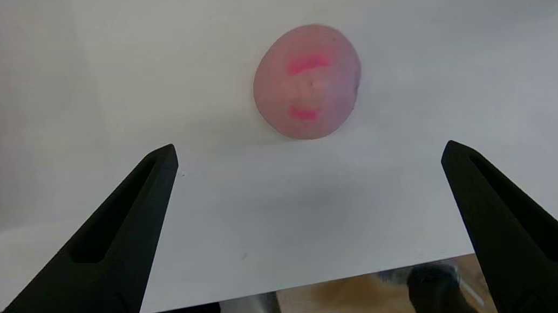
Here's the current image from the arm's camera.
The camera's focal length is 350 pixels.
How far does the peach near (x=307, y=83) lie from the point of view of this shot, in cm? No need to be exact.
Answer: ~19cm
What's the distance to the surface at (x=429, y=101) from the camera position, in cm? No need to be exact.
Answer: ~25cm
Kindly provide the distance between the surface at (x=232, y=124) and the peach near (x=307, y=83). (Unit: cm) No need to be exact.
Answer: ~7cm
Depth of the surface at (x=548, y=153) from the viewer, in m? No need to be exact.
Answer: ~0.26m
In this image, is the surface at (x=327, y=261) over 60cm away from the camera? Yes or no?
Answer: no
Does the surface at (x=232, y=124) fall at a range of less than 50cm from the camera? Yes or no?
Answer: yes
